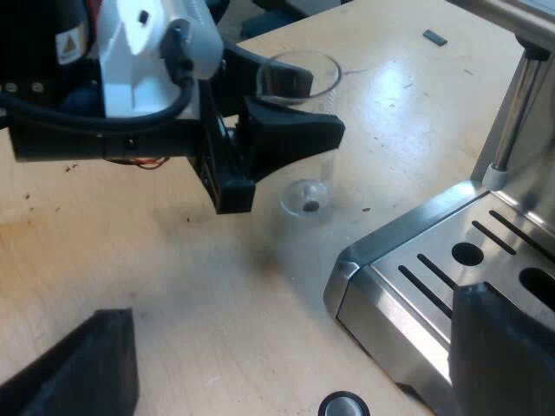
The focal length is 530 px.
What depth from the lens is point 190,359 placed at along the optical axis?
0.351 meters

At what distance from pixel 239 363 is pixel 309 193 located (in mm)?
135

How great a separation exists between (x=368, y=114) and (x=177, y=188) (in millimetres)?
202

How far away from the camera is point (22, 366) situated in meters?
0.355

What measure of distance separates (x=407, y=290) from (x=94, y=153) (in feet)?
0.627

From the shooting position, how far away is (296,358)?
34.8 cm

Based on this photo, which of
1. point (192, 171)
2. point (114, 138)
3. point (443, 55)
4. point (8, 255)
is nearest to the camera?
point (114, 138)

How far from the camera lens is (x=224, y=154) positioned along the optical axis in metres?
0.282

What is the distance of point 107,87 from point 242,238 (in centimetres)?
18.7

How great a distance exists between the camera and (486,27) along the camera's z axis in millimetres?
626

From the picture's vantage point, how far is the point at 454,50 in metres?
0.595

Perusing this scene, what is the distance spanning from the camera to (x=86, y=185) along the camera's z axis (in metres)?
0.474

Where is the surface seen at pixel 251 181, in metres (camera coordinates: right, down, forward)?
(-0.018, -0.019, 0.279)

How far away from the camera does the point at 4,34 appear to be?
225mm

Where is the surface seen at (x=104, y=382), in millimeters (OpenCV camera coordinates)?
(-31, 29, 92)

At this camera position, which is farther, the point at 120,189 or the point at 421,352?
the point at 120,189

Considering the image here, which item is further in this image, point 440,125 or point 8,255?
point 440,125

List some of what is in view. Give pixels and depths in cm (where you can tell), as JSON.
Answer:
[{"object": "wooden table", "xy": [173, 260], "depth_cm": 41.0}, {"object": "measuring glass", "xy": [305, 178]}, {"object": "espresso machine", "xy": [416, 286], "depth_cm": 31.5}]
